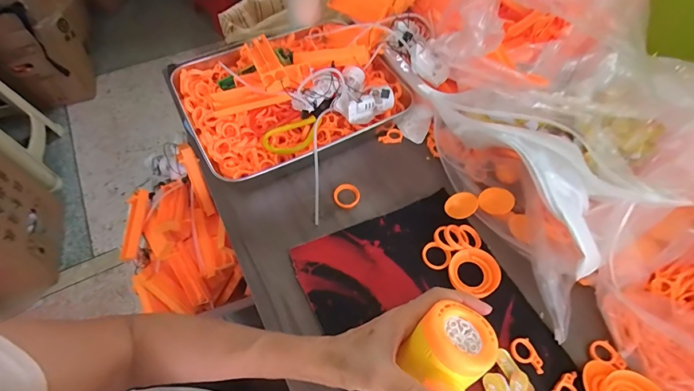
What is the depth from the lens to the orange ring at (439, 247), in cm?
43.9
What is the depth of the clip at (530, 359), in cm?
37.9
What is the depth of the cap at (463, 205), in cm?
46.9
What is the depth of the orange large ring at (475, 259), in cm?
42.7
